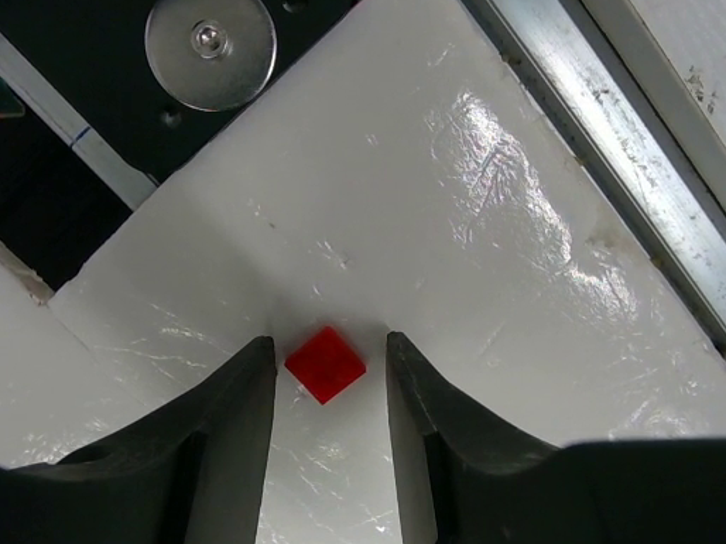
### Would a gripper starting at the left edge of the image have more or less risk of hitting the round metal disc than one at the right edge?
more

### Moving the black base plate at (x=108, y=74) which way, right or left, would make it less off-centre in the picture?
right

